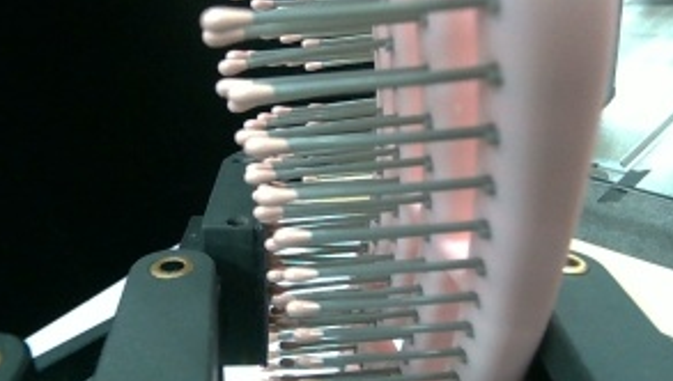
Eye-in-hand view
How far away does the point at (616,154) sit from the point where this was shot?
around 1782 mm
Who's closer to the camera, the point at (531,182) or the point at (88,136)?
the point at (531,182)
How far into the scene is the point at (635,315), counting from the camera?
around 67 mm
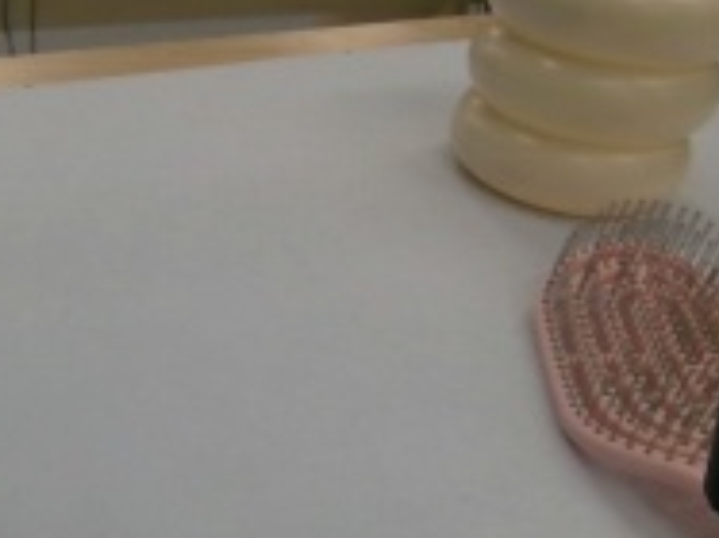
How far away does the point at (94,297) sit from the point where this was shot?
around 270 mm
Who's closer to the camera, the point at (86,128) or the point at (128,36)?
the point at (86,128)
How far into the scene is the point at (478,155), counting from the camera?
around 384 mm
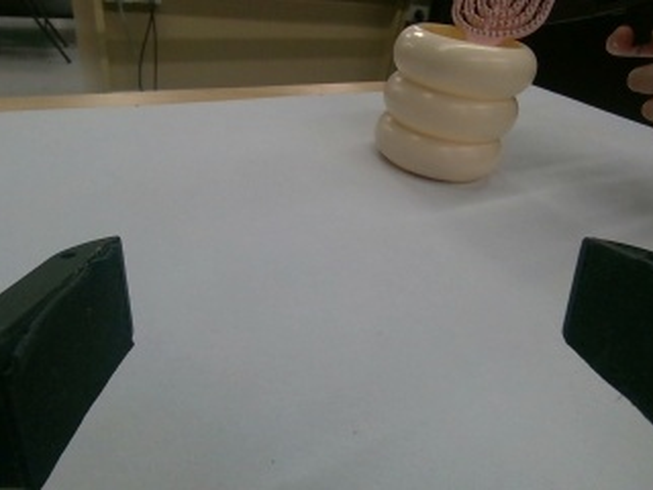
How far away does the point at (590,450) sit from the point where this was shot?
around 173 mm
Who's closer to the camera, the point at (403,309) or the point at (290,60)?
the point at (403,309)
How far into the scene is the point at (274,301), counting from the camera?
around 210 mm
